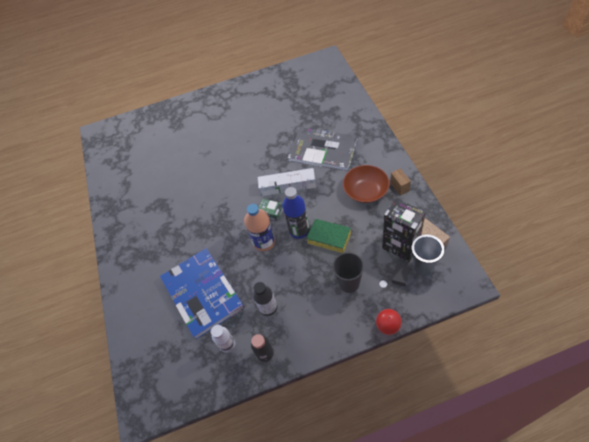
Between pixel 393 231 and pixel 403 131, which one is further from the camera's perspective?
pixel 403 131

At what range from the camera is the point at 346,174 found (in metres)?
1.443

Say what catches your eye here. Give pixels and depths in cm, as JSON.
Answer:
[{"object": "bowl", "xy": [365, 183], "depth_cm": 146.2}, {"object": "bottle", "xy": [295, 214], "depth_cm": 128.1}, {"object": "book", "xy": [323, 148], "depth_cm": 154.4}, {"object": "block", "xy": [400, 181], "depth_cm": 139.2}]

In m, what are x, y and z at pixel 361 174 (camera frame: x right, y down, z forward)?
(0.210, -0.146, 1.465)

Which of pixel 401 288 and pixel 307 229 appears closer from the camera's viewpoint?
pixel 401 288

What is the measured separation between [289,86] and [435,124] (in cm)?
95.3

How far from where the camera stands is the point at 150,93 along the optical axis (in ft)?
9.039

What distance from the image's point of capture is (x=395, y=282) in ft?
4.148

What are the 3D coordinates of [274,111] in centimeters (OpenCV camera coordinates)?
(-6.9, -38.9, 168.9)

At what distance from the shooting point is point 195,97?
178.0 centimetres

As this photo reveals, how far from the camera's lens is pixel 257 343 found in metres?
1.130

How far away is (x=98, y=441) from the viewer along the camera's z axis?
1.740 meters

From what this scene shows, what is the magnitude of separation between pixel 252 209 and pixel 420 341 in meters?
0.930

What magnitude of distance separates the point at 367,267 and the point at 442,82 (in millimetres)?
1603

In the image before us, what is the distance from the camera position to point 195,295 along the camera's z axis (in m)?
1.308

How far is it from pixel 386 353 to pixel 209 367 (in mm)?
804

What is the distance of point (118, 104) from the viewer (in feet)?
8.968
